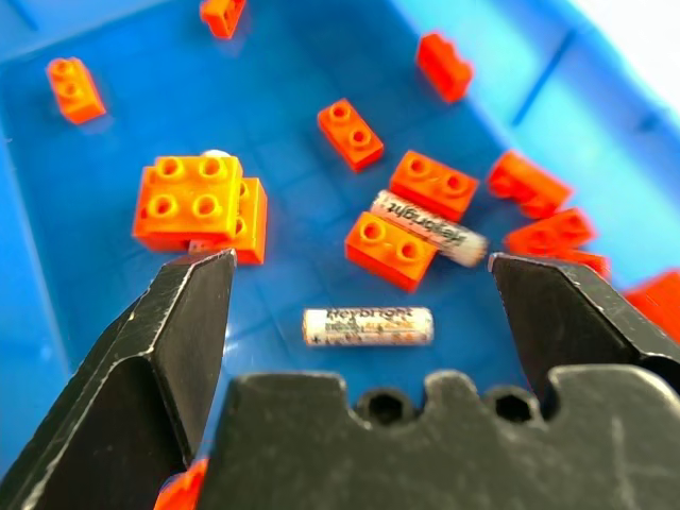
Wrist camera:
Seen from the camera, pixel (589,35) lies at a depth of 13.9 centimetres.
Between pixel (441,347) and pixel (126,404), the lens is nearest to pixel (126,404).
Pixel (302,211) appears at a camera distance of 18.3 centimetres.
